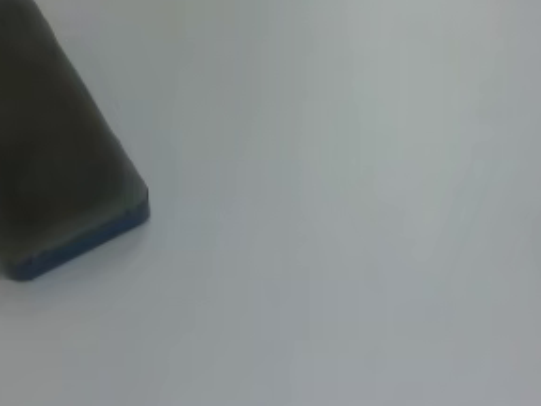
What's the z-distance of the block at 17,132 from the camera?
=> 37.1 centimeters from the camera.
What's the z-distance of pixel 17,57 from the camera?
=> 38.6 centimeters from the camera.
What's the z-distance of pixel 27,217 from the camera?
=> 35.8 centimeters from the camera.
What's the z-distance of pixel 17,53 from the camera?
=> 38.7 centimeters from the camera.
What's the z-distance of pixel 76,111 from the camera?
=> 37.6 centimeters from the camera.
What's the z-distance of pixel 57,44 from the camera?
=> 39.2 centimeters from the camera.
